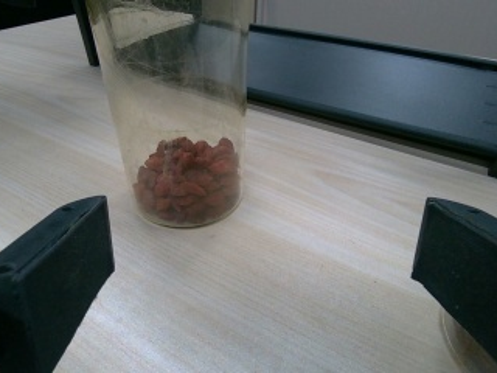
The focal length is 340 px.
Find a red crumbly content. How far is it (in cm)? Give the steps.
Position in the image: (187, 187)
Edge pixels: (137, 181), (239, 181)
Size in pixels = 239 − 137 = 102 px
Real size ≈ 5.3 cm
Distance from the camera = focal length × real size ÷ size in pixels = 340 × 5.3 ÷ 102 = 17.7 cm
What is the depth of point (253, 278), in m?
0.154
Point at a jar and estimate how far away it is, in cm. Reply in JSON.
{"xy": [170, 42], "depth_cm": 12.7}
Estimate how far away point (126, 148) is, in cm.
16.2
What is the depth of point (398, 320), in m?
0.137
